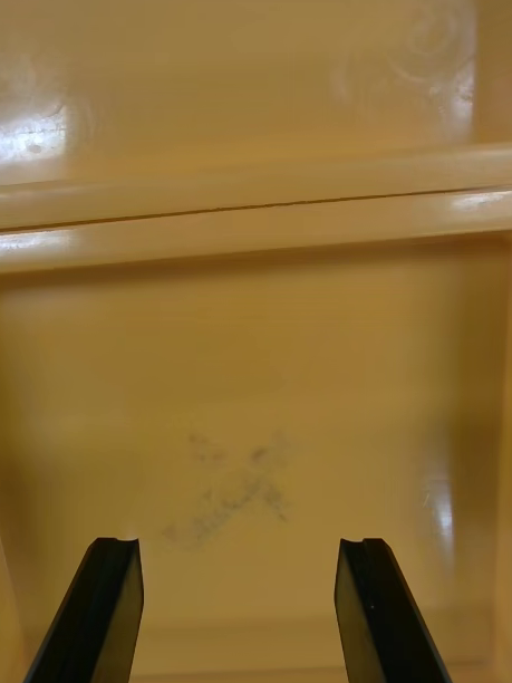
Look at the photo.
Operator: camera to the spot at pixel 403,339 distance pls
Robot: 23.8 centimetres, roughly.
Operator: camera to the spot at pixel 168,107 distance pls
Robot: 20.9 centimetres, roughly.
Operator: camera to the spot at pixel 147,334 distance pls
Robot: 23.4 centimetres, roughly.
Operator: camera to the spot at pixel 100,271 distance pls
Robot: 22.6 centimetres, roughly.
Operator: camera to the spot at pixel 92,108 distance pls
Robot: 20.8 centimetres, roughly.
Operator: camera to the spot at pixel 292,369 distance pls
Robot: 24.0 centimetres, roughly.
